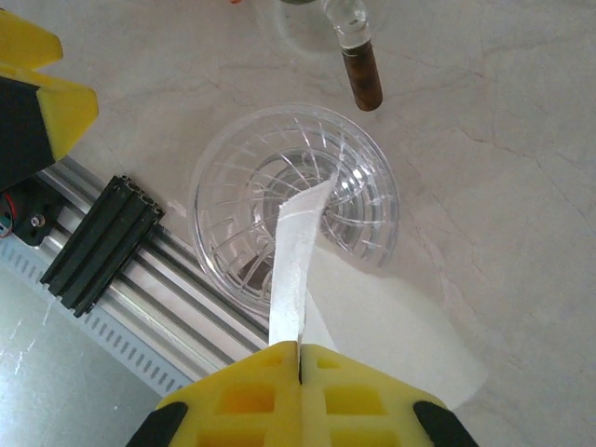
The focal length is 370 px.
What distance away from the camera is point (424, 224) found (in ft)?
1.078

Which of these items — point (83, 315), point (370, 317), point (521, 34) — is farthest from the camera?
point (83, 315)

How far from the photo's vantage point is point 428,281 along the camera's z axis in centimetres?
33.3

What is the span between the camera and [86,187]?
1.296 ft

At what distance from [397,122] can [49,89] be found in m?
0.260

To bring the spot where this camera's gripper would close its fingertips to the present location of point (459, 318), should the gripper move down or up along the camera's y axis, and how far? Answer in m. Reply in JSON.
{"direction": "down", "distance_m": 0.050}

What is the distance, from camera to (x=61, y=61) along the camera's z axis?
385mm

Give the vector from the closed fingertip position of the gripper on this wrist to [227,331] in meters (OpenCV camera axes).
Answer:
(-0.070, 0.076, 0.287)

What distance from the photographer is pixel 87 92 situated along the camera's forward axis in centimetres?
18.1

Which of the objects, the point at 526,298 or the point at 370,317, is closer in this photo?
the point at 370,317

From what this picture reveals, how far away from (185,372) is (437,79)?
383 millimetres

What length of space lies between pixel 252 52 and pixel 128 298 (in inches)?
11.31

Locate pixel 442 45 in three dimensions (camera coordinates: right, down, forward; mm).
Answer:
(127, -153, 309)

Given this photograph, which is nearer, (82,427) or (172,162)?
(172,162)

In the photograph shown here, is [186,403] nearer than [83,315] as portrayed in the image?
Yes

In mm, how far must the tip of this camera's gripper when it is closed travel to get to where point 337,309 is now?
67

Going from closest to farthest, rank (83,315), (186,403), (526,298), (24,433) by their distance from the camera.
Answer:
1. (186,403)
2. (526,298)
3. (83,315)
4. (24,433)

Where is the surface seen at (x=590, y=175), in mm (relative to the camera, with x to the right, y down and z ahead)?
(244, -40, 297)

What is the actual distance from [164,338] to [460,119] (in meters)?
0.365

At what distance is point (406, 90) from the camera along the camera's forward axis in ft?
1.046

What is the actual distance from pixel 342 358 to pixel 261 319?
30.1 cm

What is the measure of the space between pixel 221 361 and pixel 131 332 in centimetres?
10.8

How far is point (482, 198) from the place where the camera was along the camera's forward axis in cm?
31.6

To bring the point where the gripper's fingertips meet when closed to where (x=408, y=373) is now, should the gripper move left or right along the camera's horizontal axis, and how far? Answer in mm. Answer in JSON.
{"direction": "right", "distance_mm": 49}

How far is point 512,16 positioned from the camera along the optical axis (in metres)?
0.296

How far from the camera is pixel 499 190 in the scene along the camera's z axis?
0.313 meters

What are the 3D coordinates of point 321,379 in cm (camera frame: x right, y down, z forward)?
(0.5, 3.0, 7.1)
